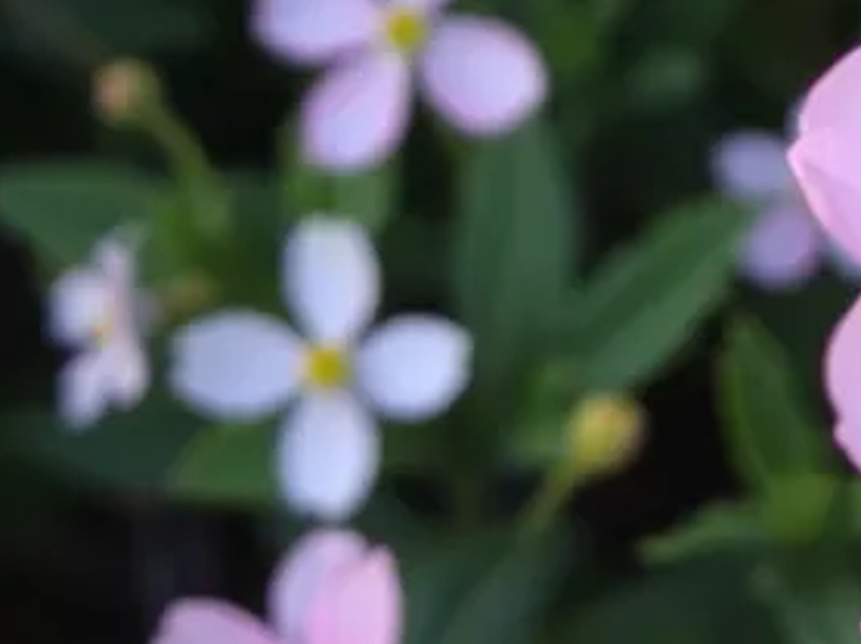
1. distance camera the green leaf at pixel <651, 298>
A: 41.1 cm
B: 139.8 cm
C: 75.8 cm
A
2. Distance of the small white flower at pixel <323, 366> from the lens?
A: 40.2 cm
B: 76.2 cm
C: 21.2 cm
A
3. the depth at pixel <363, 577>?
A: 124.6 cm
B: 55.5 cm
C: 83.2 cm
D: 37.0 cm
D
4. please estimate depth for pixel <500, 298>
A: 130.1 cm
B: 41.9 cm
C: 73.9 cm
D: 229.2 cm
B
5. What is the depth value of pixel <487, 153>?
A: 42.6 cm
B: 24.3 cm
A
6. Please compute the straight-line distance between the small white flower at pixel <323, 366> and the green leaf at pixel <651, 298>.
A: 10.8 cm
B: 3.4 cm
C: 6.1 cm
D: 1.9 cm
B
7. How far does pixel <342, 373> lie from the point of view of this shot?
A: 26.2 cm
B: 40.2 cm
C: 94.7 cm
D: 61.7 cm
B
